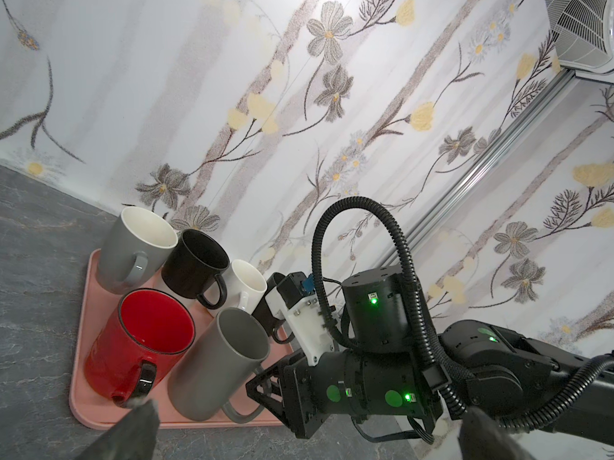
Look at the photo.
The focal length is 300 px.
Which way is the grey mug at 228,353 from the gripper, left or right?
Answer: left
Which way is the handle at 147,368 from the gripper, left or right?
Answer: left
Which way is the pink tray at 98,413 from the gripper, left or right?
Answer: left
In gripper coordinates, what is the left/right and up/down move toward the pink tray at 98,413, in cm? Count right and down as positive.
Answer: (-21.2, 19.6)
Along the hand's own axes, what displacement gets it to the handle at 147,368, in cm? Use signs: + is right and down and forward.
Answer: (-15.3, 14.3, 15.5)
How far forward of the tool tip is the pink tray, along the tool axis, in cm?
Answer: 14.9
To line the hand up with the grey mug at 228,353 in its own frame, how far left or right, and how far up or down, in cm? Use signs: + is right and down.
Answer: (-8.6, 16.9)
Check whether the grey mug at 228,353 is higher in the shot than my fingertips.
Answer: yes
